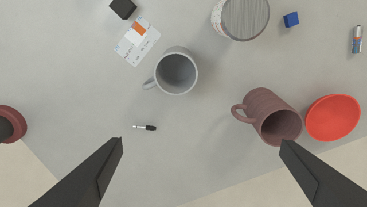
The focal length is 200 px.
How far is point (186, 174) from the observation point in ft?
1.707

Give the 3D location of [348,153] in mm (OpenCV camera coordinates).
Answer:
(1134, 345, 1408)

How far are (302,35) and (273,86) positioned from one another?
0.110 metres

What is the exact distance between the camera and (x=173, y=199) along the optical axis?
551 mm

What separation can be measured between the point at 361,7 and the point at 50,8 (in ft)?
1.887

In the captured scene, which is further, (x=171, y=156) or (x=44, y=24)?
(x=171, y=156)

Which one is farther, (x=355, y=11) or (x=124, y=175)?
(x=124, y=175)

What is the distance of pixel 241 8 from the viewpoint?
268 millimetres

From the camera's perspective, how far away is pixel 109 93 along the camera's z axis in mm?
442

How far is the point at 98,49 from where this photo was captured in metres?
0.409

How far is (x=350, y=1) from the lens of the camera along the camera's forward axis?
0.373 m

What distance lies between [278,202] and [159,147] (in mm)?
1492

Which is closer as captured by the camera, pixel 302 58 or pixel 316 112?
pixel 302 58

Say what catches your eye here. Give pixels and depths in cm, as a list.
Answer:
- mug (174, 72): 42.0 cm
- block (122, 8): 35.3 cm
- can (240, 18): 27.3 cm
- plug (146, 127): 46.0 cm
- bowl (332, 117): 45.4 cm
- card (138, 41): 40.1 cm

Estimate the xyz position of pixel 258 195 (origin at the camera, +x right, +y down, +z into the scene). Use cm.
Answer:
(57.2, 69.8, 155.2)

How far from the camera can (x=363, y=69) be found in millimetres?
418

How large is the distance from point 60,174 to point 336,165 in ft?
5.554

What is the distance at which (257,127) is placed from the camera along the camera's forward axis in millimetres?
356
